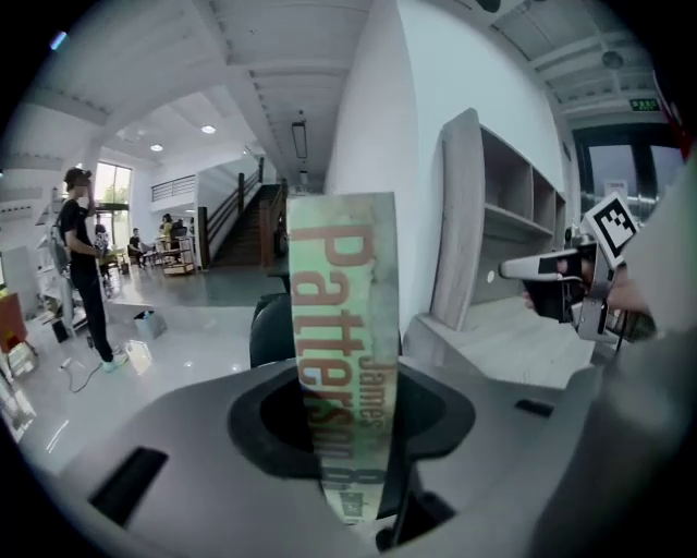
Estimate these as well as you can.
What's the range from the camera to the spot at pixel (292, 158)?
3.1 m
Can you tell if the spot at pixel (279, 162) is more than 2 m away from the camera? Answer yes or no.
yes
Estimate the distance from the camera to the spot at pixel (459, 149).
0.3 m
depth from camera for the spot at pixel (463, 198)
0.4 m
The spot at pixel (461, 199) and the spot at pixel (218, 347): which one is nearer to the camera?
the spot at pixel (461, 199)
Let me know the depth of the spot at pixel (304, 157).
2.7 m
